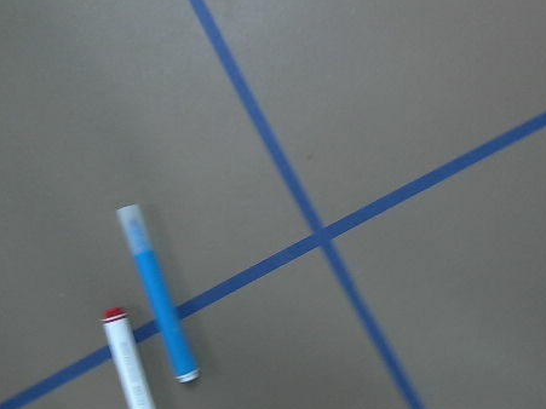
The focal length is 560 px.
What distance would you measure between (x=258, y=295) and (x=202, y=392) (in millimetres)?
82

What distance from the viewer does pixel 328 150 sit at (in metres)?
0.417

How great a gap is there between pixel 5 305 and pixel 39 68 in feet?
0.580

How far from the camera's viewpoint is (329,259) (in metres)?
0.412

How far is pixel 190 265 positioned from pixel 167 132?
3.94 inches

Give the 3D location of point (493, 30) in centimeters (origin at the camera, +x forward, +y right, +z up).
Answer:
(42.5, 16.5, 13.0)

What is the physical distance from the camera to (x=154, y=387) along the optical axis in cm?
40.3

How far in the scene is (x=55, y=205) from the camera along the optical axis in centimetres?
41.1

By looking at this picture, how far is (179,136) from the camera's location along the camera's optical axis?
416mm

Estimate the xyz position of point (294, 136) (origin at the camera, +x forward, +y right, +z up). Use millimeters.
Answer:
(417, 16, 51)

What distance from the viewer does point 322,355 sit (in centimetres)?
40.7

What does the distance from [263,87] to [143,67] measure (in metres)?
0.090

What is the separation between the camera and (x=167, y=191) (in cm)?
41.3

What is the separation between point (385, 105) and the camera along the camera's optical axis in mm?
420

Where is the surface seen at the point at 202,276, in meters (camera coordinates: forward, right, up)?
(0.409, -0.052, -0.053)

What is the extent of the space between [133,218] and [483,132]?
26.6 centimetres

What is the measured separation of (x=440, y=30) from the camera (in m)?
0.424

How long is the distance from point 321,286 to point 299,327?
0.112ft
